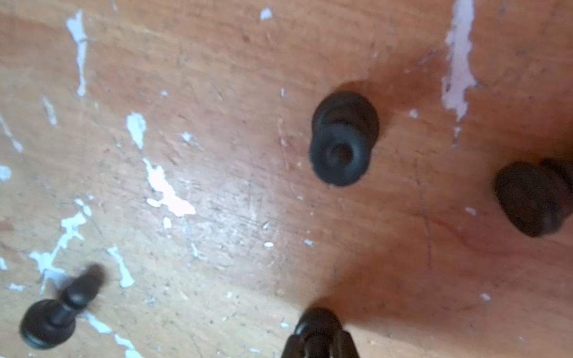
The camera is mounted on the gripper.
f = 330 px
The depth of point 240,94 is 4 inches.
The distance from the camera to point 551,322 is 4 inches.
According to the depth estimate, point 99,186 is 4 inches from the camera.
